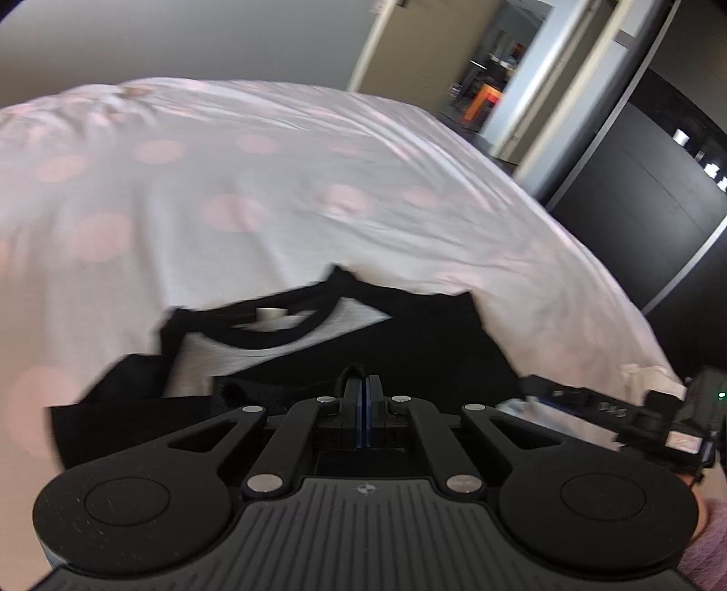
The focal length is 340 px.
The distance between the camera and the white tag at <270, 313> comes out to 23 centimetres.
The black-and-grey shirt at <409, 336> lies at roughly 26 centimetres from the camera.
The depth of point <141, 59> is 83 centimetres.
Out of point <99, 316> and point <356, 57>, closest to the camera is point <99, 316>.
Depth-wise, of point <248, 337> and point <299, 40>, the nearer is point <248, 337>.
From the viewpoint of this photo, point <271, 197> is 33 centimetres away.
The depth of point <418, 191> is 42 centimetres.
